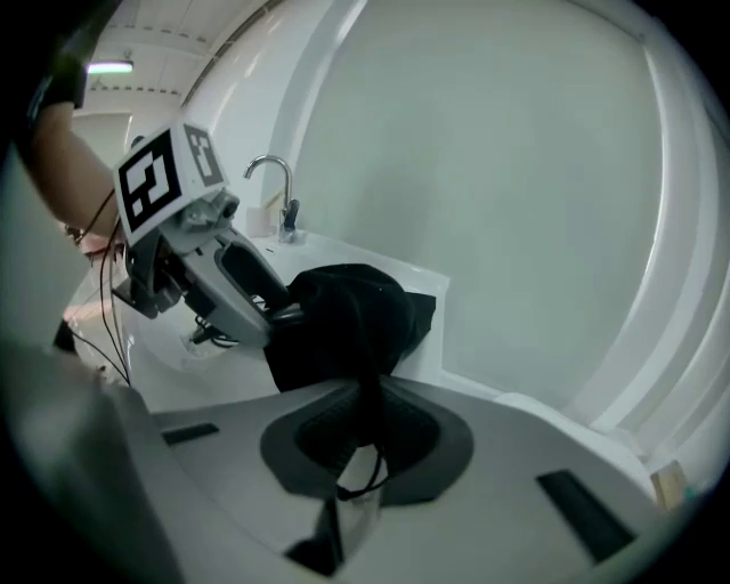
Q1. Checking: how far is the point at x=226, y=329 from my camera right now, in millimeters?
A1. Approx. 114 mm

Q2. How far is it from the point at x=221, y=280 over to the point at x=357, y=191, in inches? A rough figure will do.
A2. Approx. 24 in

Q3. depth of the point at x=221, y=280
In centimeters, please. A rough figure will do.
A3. Approx. 11 cm

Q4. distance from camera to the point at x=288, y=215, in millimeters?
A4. Approx. 441 mm

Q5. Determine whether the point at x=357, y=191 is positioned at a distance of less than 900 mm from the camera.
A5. Yes

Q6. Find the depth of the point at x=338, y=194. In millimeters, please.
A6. Approx. 625 mm

